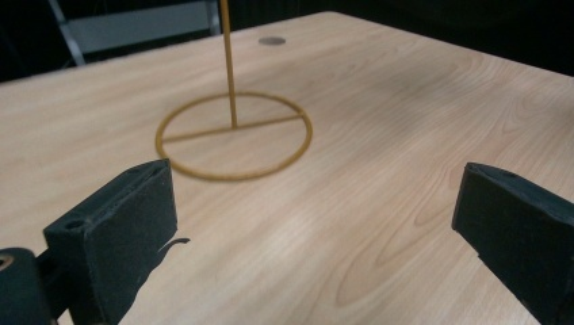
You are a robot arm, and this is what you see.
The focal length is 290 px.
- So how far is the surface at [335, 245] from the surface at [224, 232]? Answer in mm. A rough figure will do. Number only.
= 80
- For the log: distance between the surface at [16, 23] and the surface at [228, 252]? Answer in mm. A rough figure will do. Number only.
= 1862
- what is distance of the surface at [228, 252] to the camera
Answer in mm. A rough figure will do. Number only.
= 199
